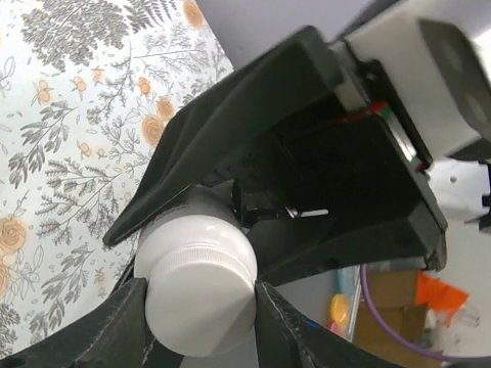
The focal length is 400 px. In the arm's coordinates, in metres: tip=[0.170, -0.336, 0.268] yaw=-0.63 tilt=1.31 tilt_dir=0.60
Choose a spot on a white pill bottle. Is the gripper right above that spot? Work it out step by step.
White pill bottle: pixel (195, 258)
Spot straight below the gripper: (201, 289)
Offset right in the image ≈ -0.015 m
Offset up in the image ≈ 0.007 m
Image right, in the arm's axes = (cos(yaw), sin(yaw)) = (cos(-0.63), sin(-0.63)) = (0.808, -0.589)
Image up, in the arm's axes = (-sin(yaw), cos(yaw)) = (0.589, 0.808)
Move = offset right × image right + offset up × image up = -0.015 × (0.808, -0.589) + 0.007 × (0.589, 0.808) = (-0.008, 0.014) m
New position = tip + move = (0.170, -0.336) + (-0.008, 0.014) = (0.162, -0.322) m
Length of the move = √((-0.008)² + 0.014²) = 0.016 m
Lined up (within 0.02 m)? 0.016 < 0.02, so yes
